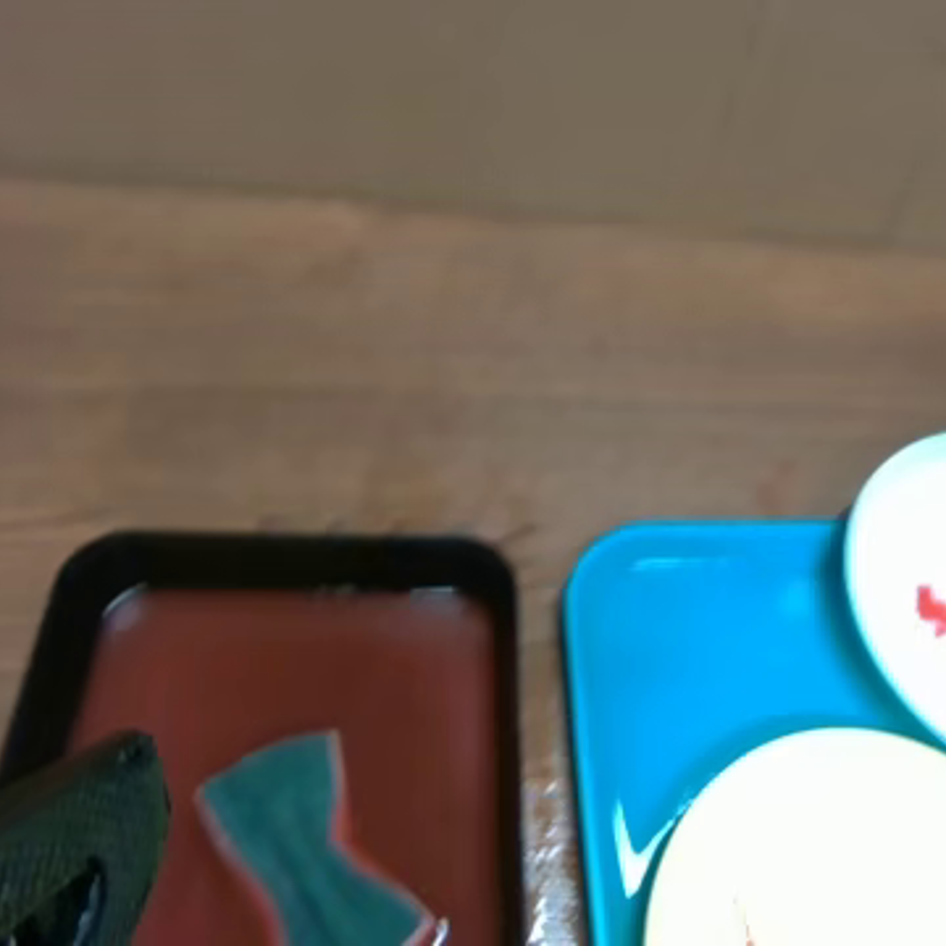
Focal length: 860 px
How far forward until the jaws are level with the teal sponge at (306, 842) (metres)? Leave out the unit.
0.146
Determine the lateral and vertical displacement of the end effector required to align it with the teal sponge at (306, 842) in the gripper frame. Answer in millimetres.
99 to the left; 181 down
